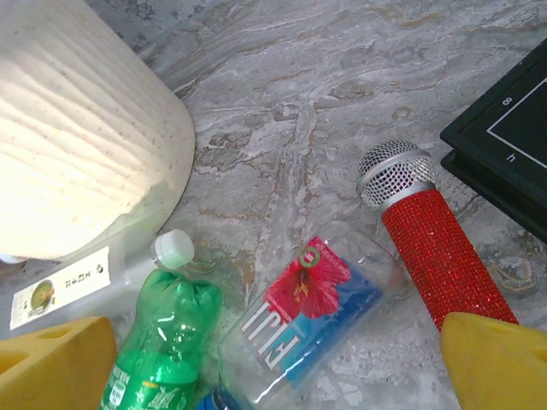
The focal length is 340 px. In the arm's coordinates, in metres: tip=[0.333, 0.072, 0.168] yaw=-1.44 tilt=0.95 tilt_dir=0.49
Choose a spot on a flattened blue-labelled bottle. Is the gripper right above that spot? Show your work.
Flattened blue-labelled bottle: at (299, 316)
Going straight down, the gripper lands at: (381, 343)
Error right in the image ≈ -0.034 m
Error up in the image ≈ 0.015 m
Image right, in the arm's axes = (cos(yaw), sin(yaw)) = (cos(-1.44), sin(-1.44)) = (0.130, -0.991)
Image up, in the arm's axes = (-sin(yaw), cos(yaw)) = (0.991, 0.130)
Move = error right * image right + error up * image up = -0.034 * (0.130, -0.991) + 0.015 * (0.991, 0.130) = (0.010, 0.036) m
New position = tip + move = (0.333, 0.072) + (0.010, 0.036) = (0.343, 0.108) m
Distance to move = sqrt(0.010^2 + 0.036^2) = 0.037 m
Lined up (within 0.02 m)? 0.037 >= 0.02, so no
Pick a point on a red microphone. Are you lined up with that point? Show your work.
Red microphone: at (436, 248)
Going straight down, the gripper lands at: (381, 343)
Error right in the image ≈ 0.044 m
Error up in the image ≈ 0.046 m
Image right, in the arm's axes = (cos(yaw), sin(yaw)) = (cos(-1.44), sin(-1.44)) = (0.130, -0.991)
Image up, in the arm's axes = (-sin(yaw), cos(yaw)) = (0.991, 0.130)
Move = error right * image right + error up * image up = 0.044 * (0.130, -0.991) + 0.046 * (0.991, 0.130) = (0.051, -0.038) m
New position = tip + move = (0.333, 0.072) + (0.051, -0.038) = (0.384, 0.034) m
Distance to move = sqrt(0.051^2 + (-0.038)^2) = 0.064 m
Lined up (within 0.02 m)? 0.064 >= 0.02, so no
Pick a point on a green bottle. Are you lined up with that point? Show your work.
Green bottle: at (162, 341)
Going straight down, the gripper lands at: (381, 343)
Error right in the image ≈ -0.135 m
Error up in the image ≈ 0.005 m
Image right, in the arm's axes = (cos(yaw), sin(yaw)) = (cos(-1.44), sin(-1.44)) = (0.130, -0.991)
Image up, in the arm's axes = (-sin(yaw), cos(yaw)) = (0.991, 0.130)
Move = error right * image right + error up * image up = -0.135 * (0.130, -0.991) + 0.005 * (0.991, 0.130) = (-0.013, 0.134) m
New position = tip + move = (0.333, 0.072) + (-0.013, 0.134) = (0.320, 0.206) m
Distance to move = sqrt((-0.013)^2 + 0.134^2) = 0.135 m
Lined up (within 0.02 m)? 0.135 >= 0.02, so no
